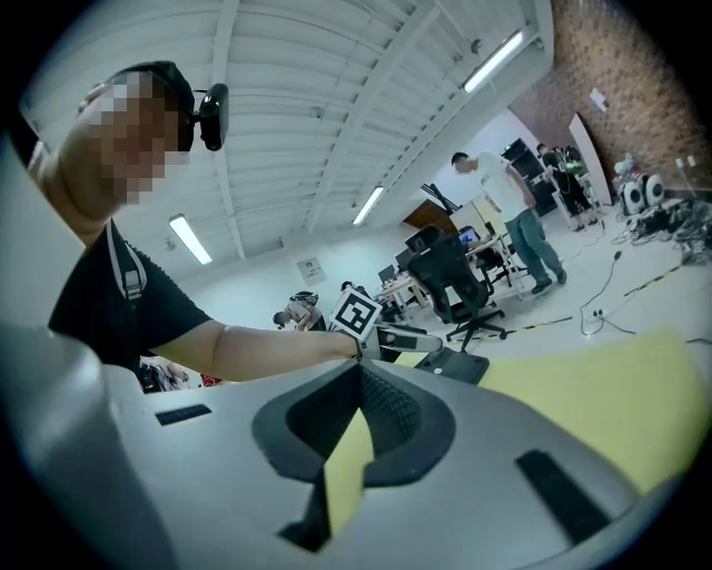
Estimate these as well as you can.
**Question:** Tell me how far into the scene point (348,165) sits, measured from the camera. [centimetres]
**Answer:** 253.5

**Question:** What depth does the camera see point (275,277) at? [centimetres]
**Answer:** 331.0

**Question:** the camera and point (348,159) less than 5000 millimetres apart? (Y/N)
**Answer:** Y

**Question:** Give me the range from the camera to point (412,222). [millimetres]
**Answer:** 5643

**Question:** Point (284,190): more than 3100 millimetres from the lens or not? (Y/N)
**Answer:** N

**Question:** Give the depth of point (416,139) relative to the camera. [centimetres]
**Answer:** 246.9

